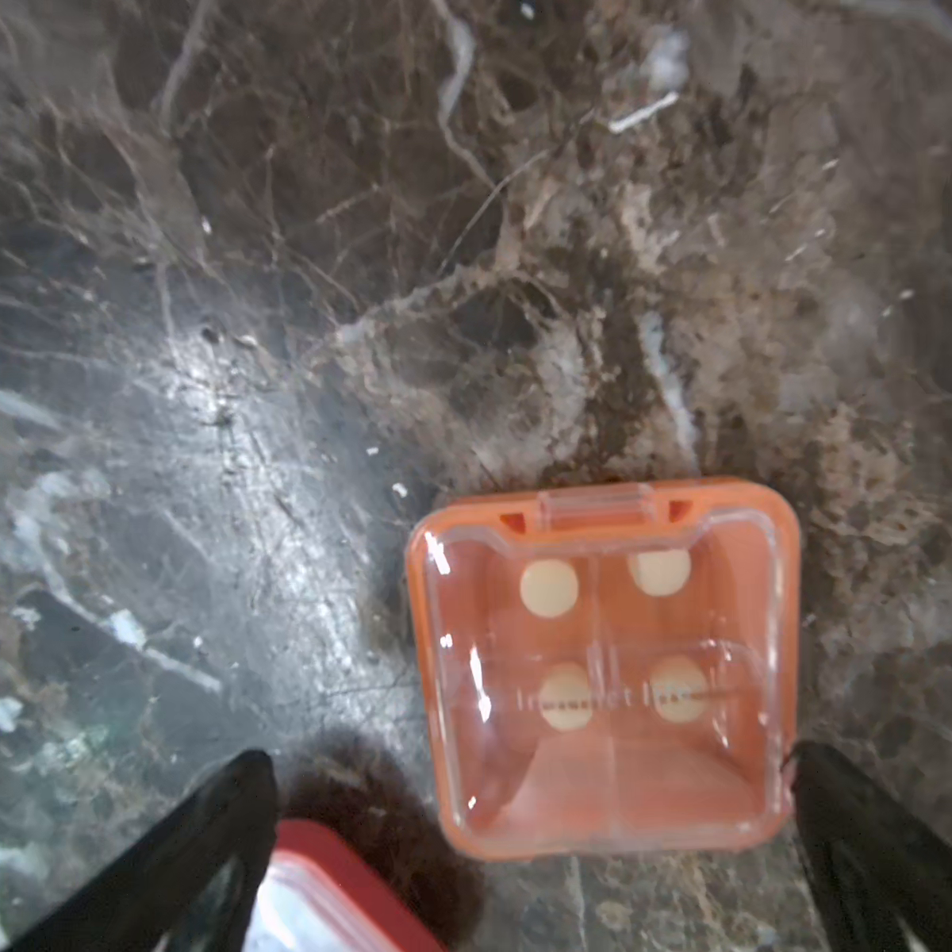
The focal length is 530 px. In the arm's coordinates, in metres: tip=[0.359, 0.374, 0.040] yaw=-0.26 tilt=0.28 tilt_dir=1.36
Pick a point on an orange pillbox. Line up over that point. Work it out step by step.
Orange pillbox: pixel (603, 666)
Spot straight below the gripper: (537, 719)
Offset right in the picture ≈ 0.013 m
Offset up in the picture ≈ 0.011 m
Picture right, in the arm's axes = (cos(yaw), sin(yaw)) = (cos(-0.26), sin(-0.26)) = (0.966, -0.257)
Picture up, in the arm's axes = (-sin(yaw), cos(yaw)) = (0.257, 0.966)
Move = offset right × picture right + offset up × picture up = 0.013 × (0.966, -0.257) + 0.011 × (0.257, 0.966) = (0.015, 0.007) m
Goal = tip + move = (0.359, 0.374) + (0.015, 0.007) = (0.374, 0.381) m
Length of the move = √(0.015² + 0.007²) = 0.017 m
Lined up before the move (within 0.02 m)? 0.017 < 0.02, so yes
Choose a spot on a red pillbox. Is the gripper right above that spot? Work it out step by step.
Red pillbox: pixel (335, 891)
Spot straight below the gripper: (537, 719)
Offset right in the picture ≈ -0.042 m
Offset up in the picture ≈ -0.033 m
Picture right, in the arm's axes = (cos(yaw), sin(yaw)) = (cos(-0.26), sin(-0.26)) = (0.966, -0.257)
Picture up, in the arm's axes = (-sin(yaw), cos(yaw)) = (0.257, 0.966)
Move = offset right × picture right + offset up × picture up = -0.042 × (0.966, -0.257) + (-0.033) × (0.257, 0.966) = (-0.049, -0.021) m
Goal = tip + move = (0.359, 0.374) + (-0.049, -0.021) = (0.310, 0.353) m
Length of the move = √((-0.049)² + (-0.021)²) = 0.053 m
Lined up (within 0.02 m)? 0.053 ≥ 0.02, so no
